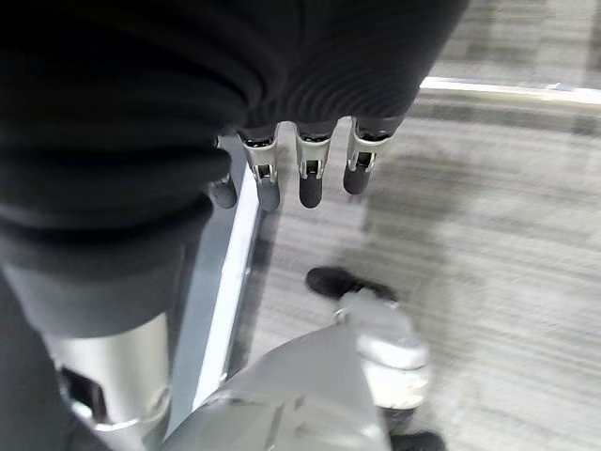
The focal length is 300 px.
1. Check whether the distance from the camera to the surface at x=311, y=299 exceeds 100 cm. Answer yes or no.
No
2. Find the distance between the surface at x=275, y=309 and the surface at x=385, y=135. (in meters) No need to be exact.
0.59 m
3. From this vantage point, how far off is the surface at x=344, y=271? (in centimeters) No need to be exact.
64 cm
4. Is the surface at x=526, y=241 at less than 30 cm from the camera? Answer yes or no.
No
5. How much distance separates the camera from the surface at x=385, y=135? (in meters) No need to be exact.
0.13 m
